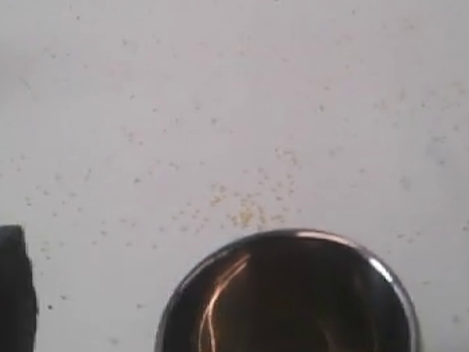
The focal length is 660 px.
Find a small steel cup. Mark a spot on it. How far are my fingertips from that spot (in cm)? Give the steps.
Where the fingertips would meet: pixel (258, 271), depth ~ 12.0 cm
Small steel cup: pixel (288, 345), depth ~ 21.1 cm
Forward = object depth - fingertip depth = 21.1 - 12.0 = 9.1 cm
Right of the fingertips ~ 1.1 cm
Down from the fingertips ~ 4.8 cm
Straight-line distance = sqrt(forward**2 + right**2 + down**2) = sqrt(9.1**2 + 1.1**2 + 4.8**2) = 10.3 cm
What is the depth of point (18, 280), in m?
0.108
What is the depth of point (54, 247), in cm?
30.9
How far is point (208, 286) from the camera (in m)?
0.192
